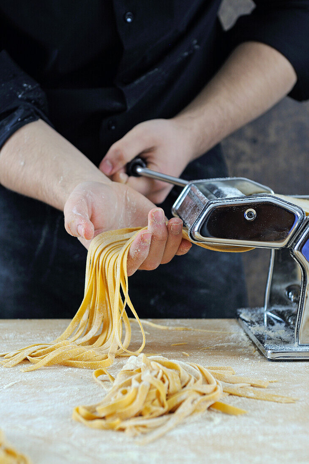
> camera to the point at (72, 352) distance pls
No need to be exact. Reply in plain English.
It's 33 inches away.
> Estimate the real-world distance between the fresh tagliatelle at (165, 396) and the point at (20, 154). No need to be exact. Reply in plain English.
Straight line: 20 inches.
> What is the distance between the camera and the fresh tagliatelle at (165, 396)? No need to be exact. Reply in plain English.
29 inches from the camera.
